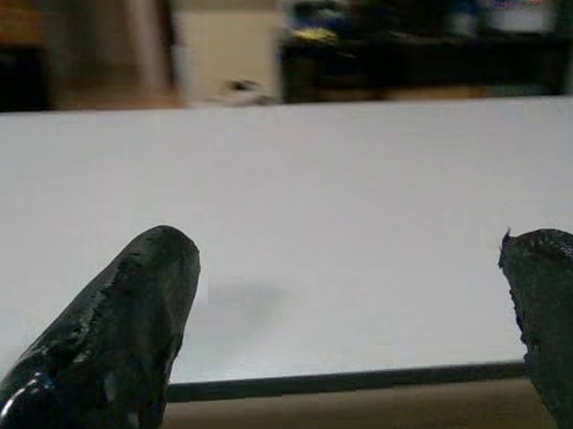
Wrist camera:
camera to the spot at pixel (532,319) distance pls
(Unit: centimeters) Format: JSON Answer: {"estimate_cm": 9}
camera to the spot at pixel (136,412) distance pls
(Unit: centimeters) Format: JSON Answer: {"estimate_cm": 7}
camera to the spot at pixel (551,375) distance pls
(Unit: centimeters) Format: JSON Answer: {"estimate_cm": 8}
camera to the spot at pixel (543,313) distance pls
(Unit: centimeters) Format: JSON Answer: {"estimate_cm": 8}
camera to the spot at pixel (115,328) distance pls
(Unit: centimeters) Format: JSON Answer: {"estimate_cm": 7}
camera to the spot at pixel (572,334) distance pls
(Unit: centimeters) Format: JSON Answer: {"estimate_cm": 7}
